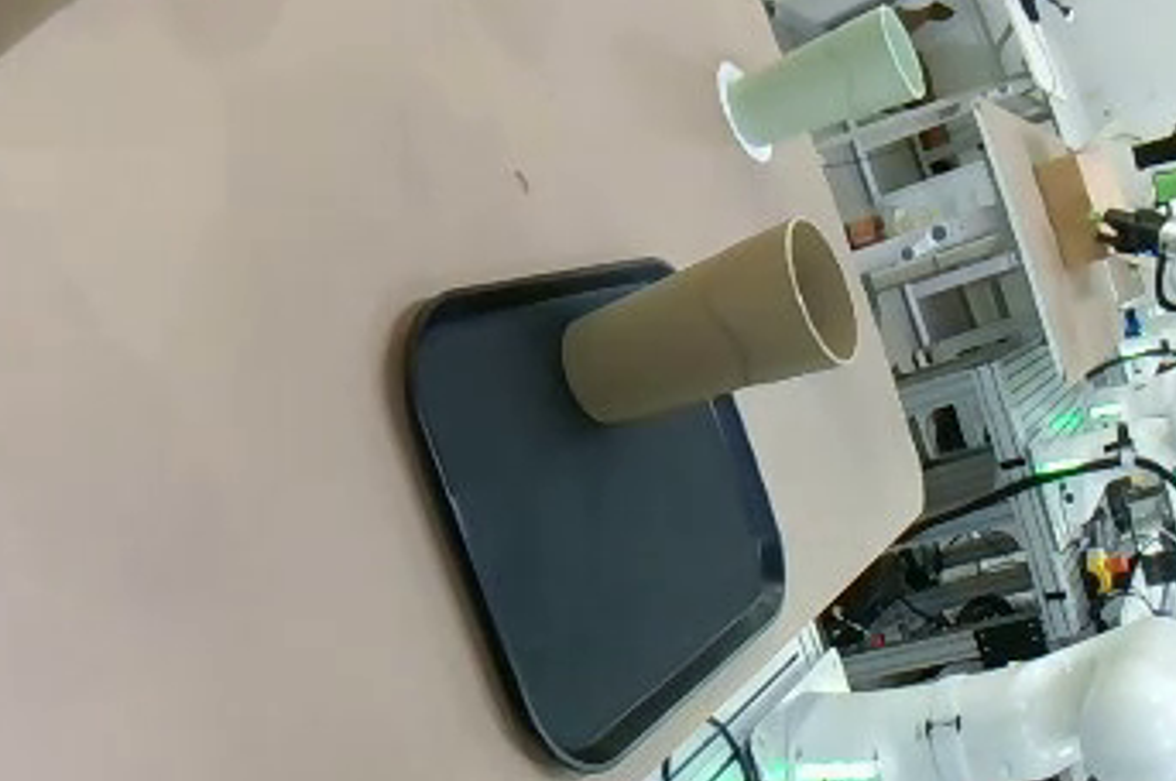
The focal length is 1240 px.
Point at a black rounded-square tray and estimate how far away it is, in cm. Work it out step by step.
Location: (622, 556)
Edges: (523, 281), (675, 699)
Apparent size = √((675 - 523)² + (699 - 281)²) = 445 px
Real size ≈ 26.4 cm
Distance = focal length · real size / apparent size = 1240 · 26.4 / 445 = 73.6 cm
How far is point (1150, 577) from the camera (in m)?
2.790
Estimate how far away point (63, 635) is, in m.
0.410
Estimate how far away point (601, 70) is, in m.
0.854
